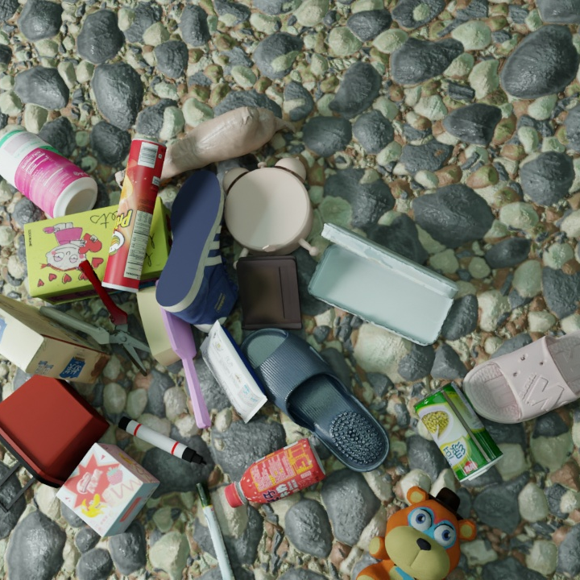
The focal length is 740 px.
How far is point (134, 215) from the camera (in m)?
1.029
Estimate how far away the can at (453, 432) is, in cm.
99.2
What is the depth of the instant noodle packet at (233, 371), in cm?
106.0
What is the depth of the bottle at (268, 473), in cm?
102.3
